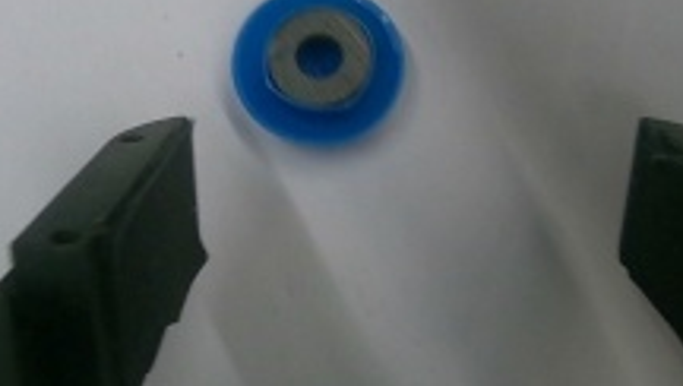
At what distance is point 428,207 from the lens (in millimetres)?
120

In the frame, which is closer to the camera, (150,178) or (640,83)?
(150,178)

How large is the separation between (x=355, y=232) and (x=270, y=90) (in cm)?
2.8

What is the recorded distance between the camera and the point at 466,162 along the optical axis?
0.121m

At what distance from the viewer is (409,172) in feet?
0.396

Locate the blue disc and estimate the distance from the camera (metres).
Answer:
(320, 61), 0.120 metres

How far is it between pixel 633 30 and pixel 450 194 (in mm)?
48

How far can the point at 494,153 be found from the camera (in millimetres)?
122

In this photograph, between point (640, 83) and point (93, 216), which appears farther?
point (640, 83)

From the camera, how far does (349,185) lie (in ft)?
0.393

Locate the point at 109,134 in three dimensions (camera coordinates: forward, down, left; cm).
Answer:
(12.1, -1.0, 4.1)

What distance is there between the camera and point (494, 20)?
0.126 metres

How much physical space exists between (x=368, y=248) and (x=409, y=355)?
0.74 inches

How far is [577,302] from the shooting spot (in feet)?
0.384

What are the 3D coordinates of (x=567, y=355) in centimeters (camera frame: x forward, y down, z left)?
(11.5, 2.7, -3.8)

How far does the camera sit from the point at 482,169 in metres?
0.121

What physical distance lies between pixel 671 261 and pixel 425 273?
0.042 meters

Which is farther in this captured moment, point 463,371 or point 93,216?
point 463,371
